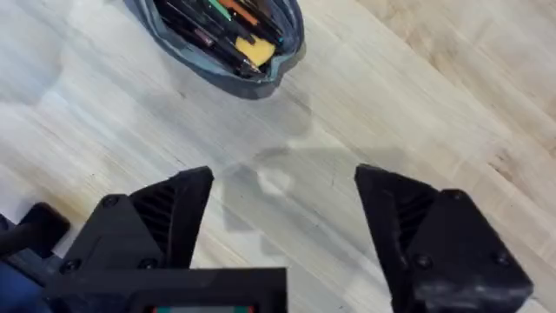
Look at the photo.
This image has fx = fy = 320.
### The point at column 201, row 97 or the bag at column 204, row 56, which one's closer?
bag at column 204, row 56

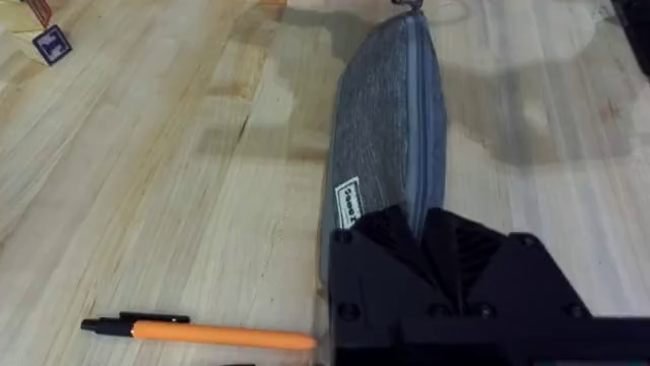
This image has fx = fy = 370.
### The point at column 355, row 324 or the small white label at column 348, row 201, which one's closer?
point at column 355, row 324

